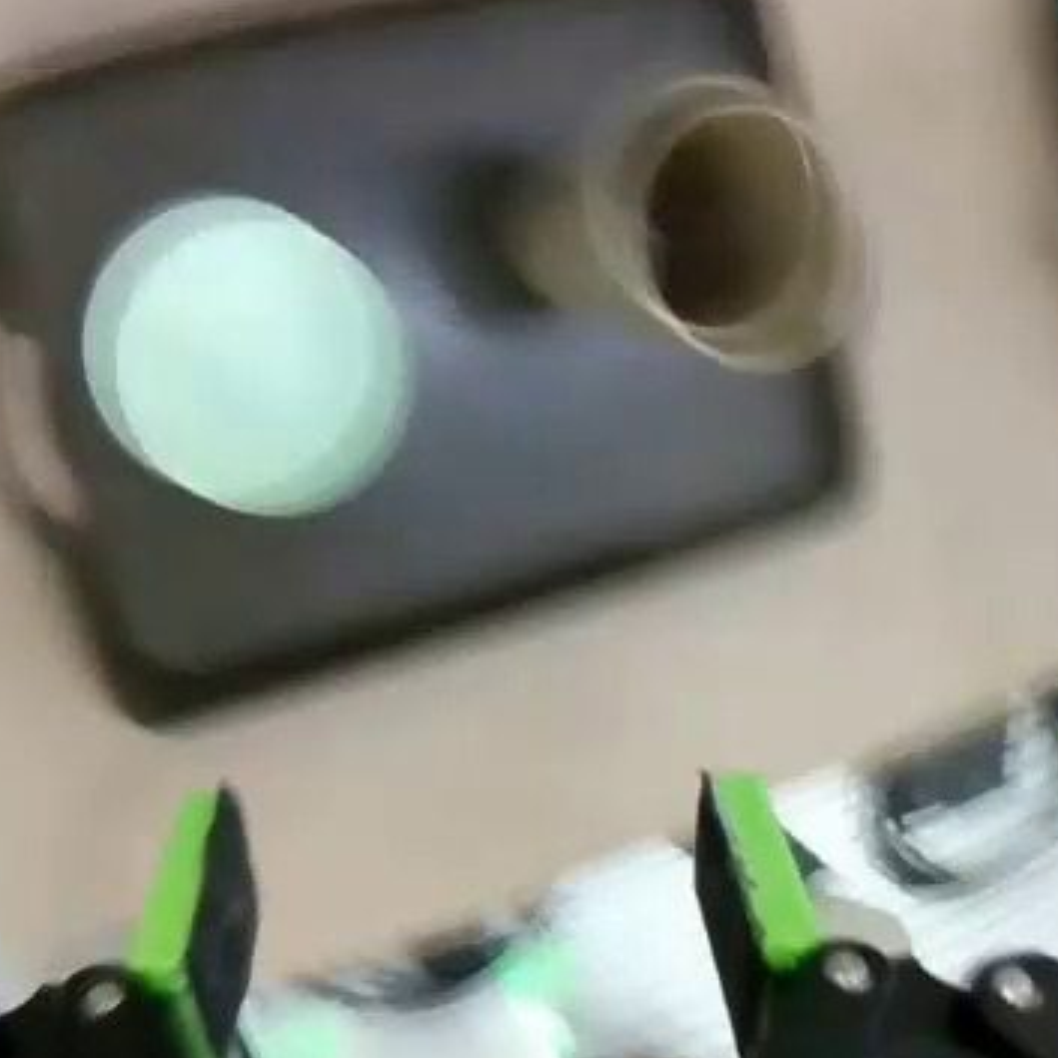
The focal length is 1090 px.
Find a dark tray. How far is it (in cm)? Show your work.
Position in the image: (579, 448)
Opposite edges: (333, 7), (511, 602)
Size in the image = √((511 − 333)² + (602 − 7)²) = 621 px
Physical size ≈ 28.6 cm
Depth = focal length × physical size / size in the image = 1090 × 28.6 / 621 = 50.2 cm
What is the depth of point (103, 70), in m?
0.411
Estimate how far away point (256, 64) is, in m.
0.438
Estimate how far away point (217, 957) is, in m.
0.116
